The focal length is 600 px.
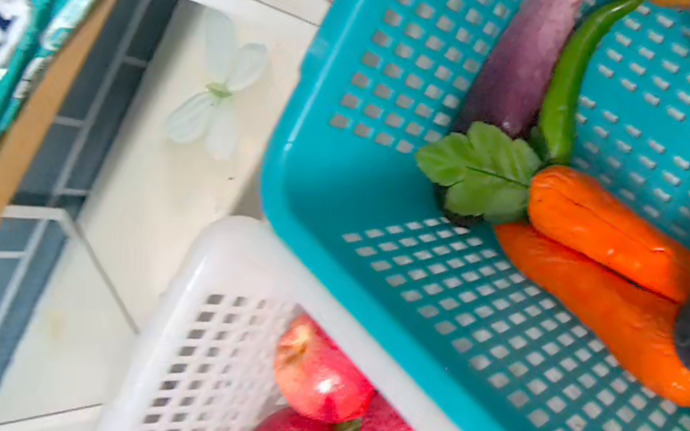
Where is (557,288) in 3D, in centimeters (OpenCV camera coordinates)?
(10.5, 3.5, 28.4)

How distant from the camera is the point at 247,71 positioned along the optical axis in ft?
1.624

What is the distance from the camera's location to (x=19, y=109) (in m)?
0.326

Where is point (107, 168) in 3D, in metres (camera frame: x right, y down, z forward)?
(-0.187, -0.039, 0.606)

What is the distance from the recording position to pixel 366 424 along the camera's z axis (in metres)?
0.322

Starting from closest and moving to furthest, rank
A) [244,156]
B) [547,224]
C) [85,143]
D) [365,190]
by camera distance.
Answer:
1. [547,224]
2. [365,190]
3. [244,156]
4. [85,143]

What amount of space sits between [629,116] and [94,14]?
0.251 metres

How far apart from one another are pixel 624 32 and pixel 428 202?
138 millimetres

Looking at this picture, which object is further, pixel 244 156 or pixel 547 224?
pixel 244 156

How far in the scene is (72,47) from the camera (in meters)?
0.312

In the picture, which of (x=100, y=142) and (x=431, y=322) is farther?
(x=100, y=142)

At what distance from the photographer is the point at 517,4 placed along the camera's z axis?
1.025ft

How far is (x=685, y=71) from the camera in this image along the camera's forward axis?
268 mm

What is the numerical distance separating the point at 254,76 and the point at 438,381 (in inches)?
12.37

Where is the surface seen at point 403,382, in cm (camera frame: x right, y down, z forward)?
(2.6, 6.2, 24.7)

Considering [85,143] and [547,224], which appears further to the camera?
[85,143]

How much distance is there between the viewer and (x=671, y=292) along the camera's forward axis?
0.805ft

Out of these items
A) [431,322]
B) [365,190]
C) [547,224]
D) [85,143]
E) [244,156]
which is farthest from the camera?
[85,143]

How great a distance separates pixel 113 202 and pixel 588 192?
1.439 feet

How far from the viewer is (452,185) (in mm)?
304

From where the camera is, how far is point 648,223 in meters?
0.258

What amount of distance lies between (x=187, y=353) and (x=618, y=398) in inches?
8.87

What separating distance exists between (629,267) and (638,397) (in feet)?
0.179
